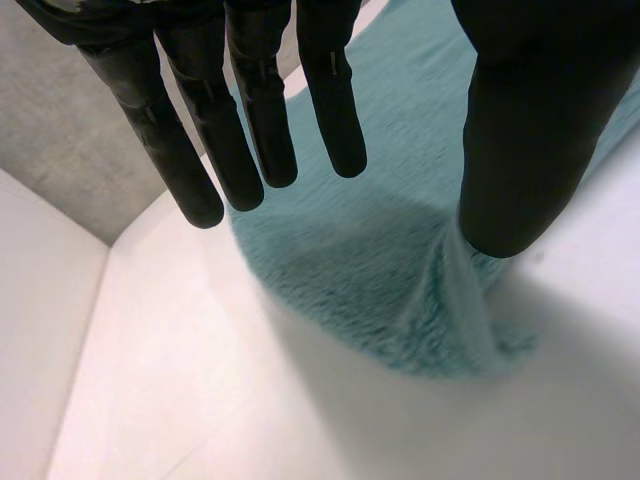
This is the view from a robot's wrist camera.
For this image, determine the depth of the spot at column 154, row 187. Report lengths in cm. 65.6 cm
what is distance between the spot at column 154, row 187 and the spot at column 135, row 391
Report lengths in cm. 44.3 cm
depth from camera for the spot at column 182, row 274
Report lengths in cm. 37.2 cm
